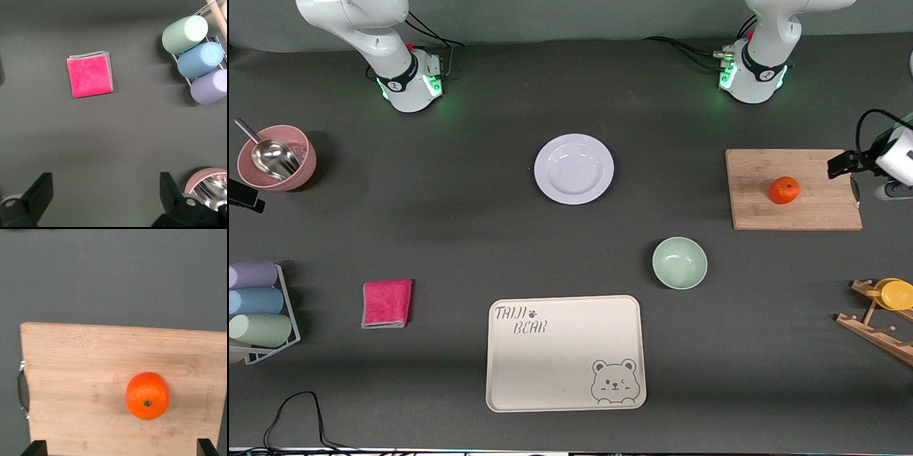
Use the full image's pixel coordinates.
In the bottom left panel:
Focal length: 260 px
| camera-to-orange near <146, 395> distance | 36.6 centimetres |
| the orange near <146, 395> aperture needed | 6.6 centimetres |
